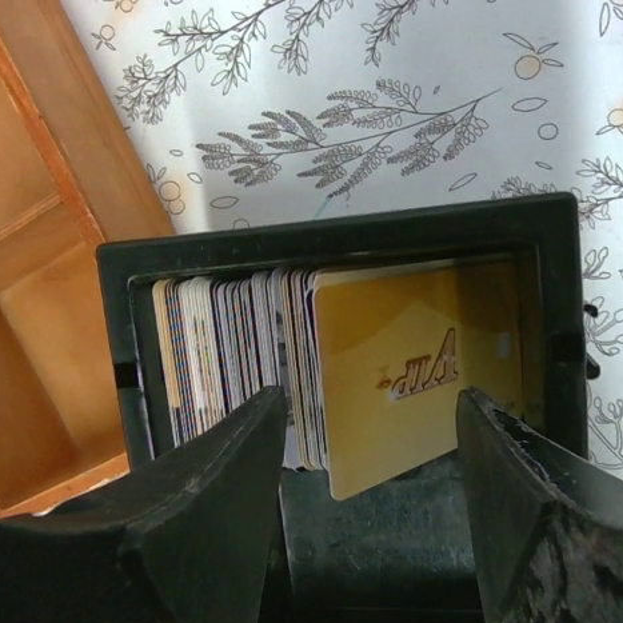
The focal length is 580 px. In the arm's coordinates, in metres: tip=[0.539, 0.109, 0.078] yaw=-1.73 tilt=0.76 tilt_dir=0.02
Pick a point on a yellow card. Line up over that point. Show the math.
Yellow card: at (418, 375)
Going straight down, the gripper lands at: (370, 397)
Error right in the image ≈ 0.011 m
Error up in the image ≈ 0.004 m
Image right, in the arm's axes = (cos(yaw), sin(yaw)) = (cos(-1.73), sin(-1.73)) = (-0.159, -0.987)
Image up, in the arm's axes = (-sin(yaw), cos(yaw)) = (0.987, -0.159)
Move = error right · image right + error up · image up = 0.011 · (-0.159, -0.987) + 0.004 · (0.987, -0.159) = (0.002, -0.011) m
New position = tip + move = (0.539, 0.109) + (0.002, -0.011) = (0.541, 0.098) m
Length of the move = √(0.002² + (-0.011)²) = 0.011 m
Lined up to begin with (within 0.02 m)? 0.011 < 0.02, so yes
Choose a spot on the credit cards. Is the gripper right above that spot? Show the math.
Credit cards: at (231, 362)
Going straight down, the gripper lands at: (370, 397)
Error right in the image ≈ -0.035 m
Error up in the image ≈ 0.010 m
Image right, in the arm's axes = (cos(yaw), sin(yaw)) = (cos(-1.73), sin(-1.73)) = (-0.159, -0.987)
Image up, in the arm's axes = (-sin(yaw), cos(yaw)) = (0.987, -0.159)
Move = error right · image right + error up · image up = -0.035 · (-0.159, -0.987) + 0.010 · (0.987, -0.159) = (0.015, 0.033) m
New position = tip + move = (0.539, 0.109) + (0.015, 0.033) = (0.554, 0.142) m
Length of the move = √(0.015² + 0.033²) = 0.036 m
Lined up (within 0.02 m)? 0.036 ≥ 0.02, so no
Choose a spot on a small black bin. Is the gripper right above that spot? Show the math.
Small black bin: at (336, 227)
Going straight down, the gripper lands at: (370, 397)
Error right in the image ≈ -0.006 m
Error up in the image ≈ 0.044 m
Image right, in the arm's axes = (cos(yaw), sin(yaw)) = (cos(-1.73), sin(-1.73)) = (-0.159, -0.987)
Image up, in the arm's axes = (-sin(yaw), cos(yaw)) = (0.987, -0.159)
Move = error right · image right + error up · image up = -0.006 · (-0.159, -0.987) + 0.044 · (0.987, -0.159) = (0.044, -0.001) m
New position = tip + move = (0.539, 0.109) + (0.044, -0.001) = (0.583, 0.108) m
Length of the move = √(0.044² + (-0.001)²) = 0.044 m
Lined up (within 0.02 m)? 0.044 ≥ 0.02, so no
